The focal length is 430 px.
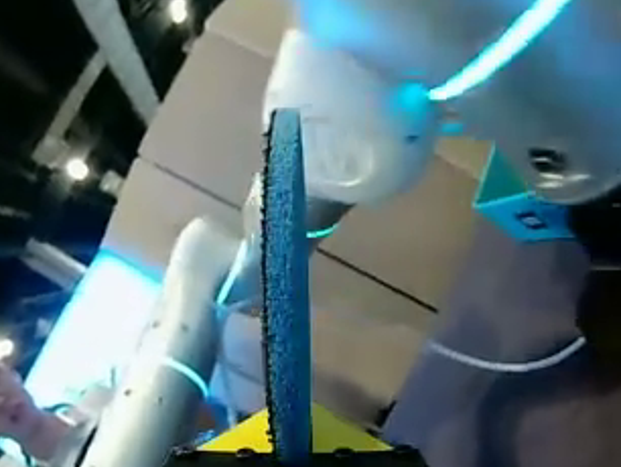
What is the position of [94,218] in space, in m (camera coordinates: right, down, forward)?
(-3.474, -0.269, 6.279)

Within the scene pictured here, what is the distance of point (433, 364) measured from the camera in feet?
2.976

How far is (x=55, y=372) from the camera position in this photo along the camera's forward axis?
1.501 metres

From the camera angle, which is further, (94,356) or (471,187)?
(471,187)

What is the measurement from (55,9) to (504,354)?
5.717 metres

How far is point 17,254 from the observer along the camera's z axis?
17.439ft

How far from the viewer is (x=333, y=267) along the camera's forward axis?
2030 mm

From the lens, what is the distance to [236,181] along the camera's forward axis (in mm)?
1941

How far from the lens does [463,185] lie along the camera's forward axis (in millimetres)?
2002

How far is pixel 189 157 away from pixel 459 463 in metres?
1.690

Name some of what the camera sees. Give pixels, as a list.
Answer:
- insole (283, 260)

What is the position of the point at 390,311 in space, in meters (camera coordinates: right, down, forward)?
(0.402, 0.388, 2.089)

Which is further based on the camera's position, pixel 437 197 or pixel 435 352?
pixel 437 197

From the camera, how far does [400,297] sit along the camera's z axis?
208.0cm

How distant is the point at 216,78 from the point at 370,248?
42.55 inches

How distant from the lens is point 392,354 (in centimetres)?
213.4

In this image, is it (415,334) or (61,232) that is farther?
(61,232)

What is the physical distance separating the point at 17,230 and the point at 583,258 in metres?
6.630
